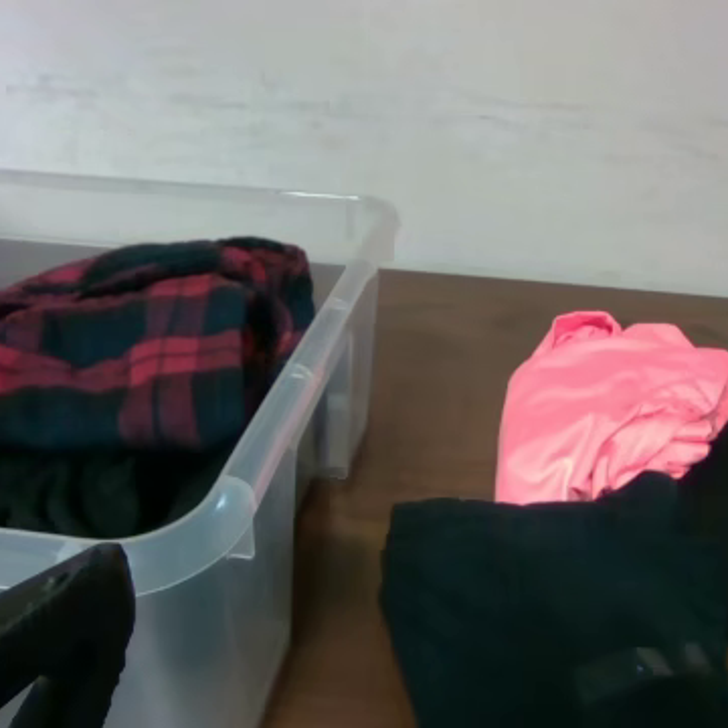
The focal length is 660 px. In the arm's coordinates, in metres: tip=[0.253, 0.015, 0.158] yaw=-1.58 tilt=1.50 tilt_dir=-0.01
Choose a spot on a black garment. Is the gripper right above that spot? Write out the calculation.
Black garment: pixel (561, 587)
Where the gripper would land: below the picture
Offset right in the picture: about 0.042 m
Offset up in the picture: about 0.112 m
Picture right, in the arm's axes = (cos(yaw), sin(yaw)) = (cos(-1.58), sin(-1.58)) = (-0.009, -1.000)
Picture up, in the arm's axes = (-sin(yaw), cos(yaw)) = (1.000, -0.009)
Move = offset right * picture right + offset up * picture up = 0.042 * (-0.009, -1.000) + 0.112 * (1.000, -0.009) = (0.112, -0.043) m
New position = tip + move = (0.253, 0.015) + (0.112, -0.043) = (0.365, -0.028) m
Distance to move = sqrt(0.112^2 + (-0.043)^2) = 0.120 m
Lined up (within 0.02 m)? 0.120 >= 0.02, so no
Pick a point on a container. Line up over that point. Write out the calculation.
Container: pixel (298, 213)
Where the gripper would land: below the picture
Offset right in the picture: about -0.089 m
Offset up in the picture: about 0.298 m
Picture right, in the arm's axes = (cos(yaw), sin(yaw)) = (cos(-1.58), sin(-1.58)) = (-0.009, -1.000)
Picture up, in the arm's axes = (-sin(yaw), cos(yaw)) = (1.000, -0.009)
Move = offset right * picture right + offset up * picture up = -0.089 * (-0.009, -1.000) + 0.298 * (1.000, -0.009) = (0.299, 0.086) m
New position = tip + move = (0.253, 0.015) + (0.299, 0.086) = (0.552, 0.101) m
Distance to move = sqrt(0.299^2 + 0.086^2) = 0.311 m
Lined up to begin with (within 0.02 m)? 0.311 >= 0.02, so no
